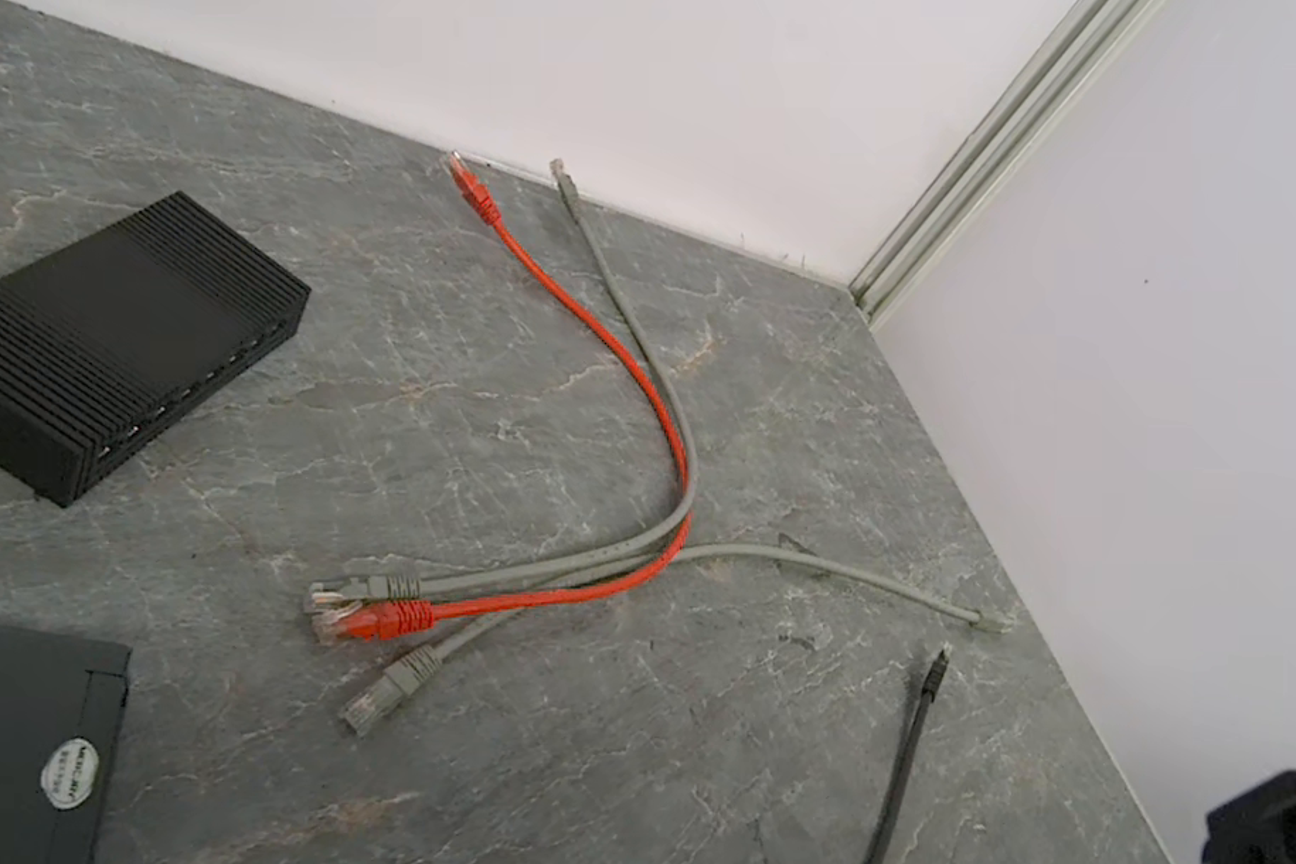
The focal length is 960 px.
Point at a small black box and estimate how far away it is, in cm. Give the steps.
Pixel: (82, 351)
Edge pixels: (37, 262), (164, 428)
Size in pixels = √((164 − 37)² + (428 − 262)²) = 209 px
True size ≈ 7.4 cm
Depth = focal length × true size / size in pixels = 960 × 7.4 / 209 = 34.0 cm
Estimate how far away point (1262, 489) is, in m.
0.688
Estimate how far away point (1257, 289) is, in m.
0.699
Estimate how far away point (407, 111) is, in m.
0.597
